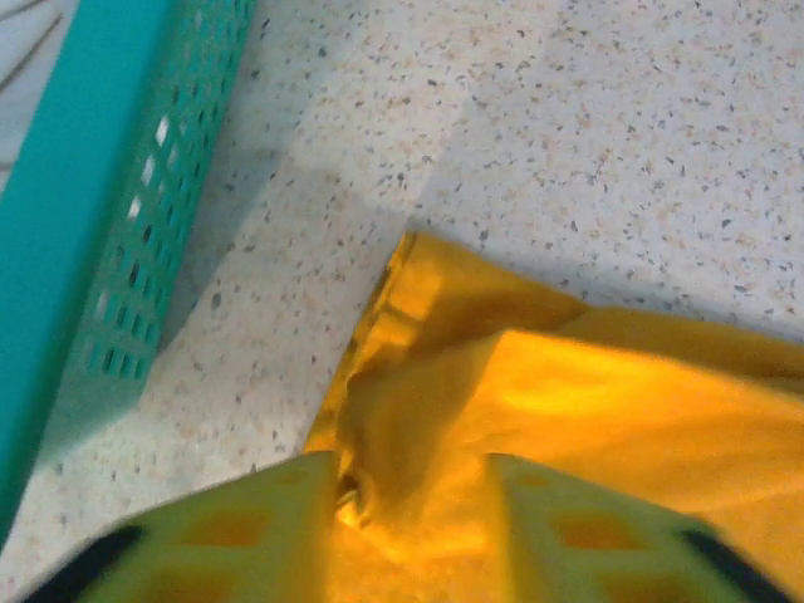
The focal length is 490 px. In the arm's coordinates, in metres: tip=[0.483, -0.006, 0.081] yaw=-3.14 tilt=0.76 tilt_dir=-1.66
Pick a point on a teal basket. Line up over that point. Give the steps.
Teal basket: at (76, 251)
Going straight down, the gripper lands at: (394, 466)
Offset right in the image ~ -0.045 m
Offset up in the image ~ 0.030 m
Image right, in the arm's axes = (cos(yaw), sin(yaw)) = (cos(-3.14), sin(-3.14)) = (-1.000, -0.002)
Image up, in the arm's axes = (-sin(yaw), cos(yaw)) = (0.002, -1.000)
Move = offset right * image right + offset up * image up = -0.045 * (-1.000, -0.002) + 0.030 * (0.002, -1.000) = (0.045, -0.030) m
Target = tip + move = (0.483, -0.006) + (0.045, -0.030) = (0.528, -0.036) m
Distance to move = sqrt(0.045**2 + (-0.030)**2) = 0.054 m
Lined up before moving (within 0.02 m)? 0.054 >= 0.02, so no
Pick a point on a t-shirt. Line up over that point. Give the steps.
T-shirt: at (528, 391)
Going straight down, the gripper lands at: (394, 466)
Offset right in the image ~ 0.041 m
Offset up in the image ~ 0.023 m
Image right, in the arm's axes = (cos(yaw), sin(yaw)) = (cos(-3.14), sin(-3.14)) = (-1.000, -0.002)
Image up, in the arm's axes = (-sin(yaw), cos(yaw)) = (0.002, -1.000)
Move = offset right * image right + offset up * image up = 0.041 * (-1.000, -0.002) + 0.023 * (0.002, -1.000) = (-0.041, -0.023) m
Target = tip + move = (0.483, -0.006) + (-0.041, -0.023) = (0.442, -0.029) m
Distance to move = sqrt((-0.041)**2 + (-0.023)**2) = 0.047 m
Lined up before moving (within 0.02 m)? 0.047 >= 0.02, so no
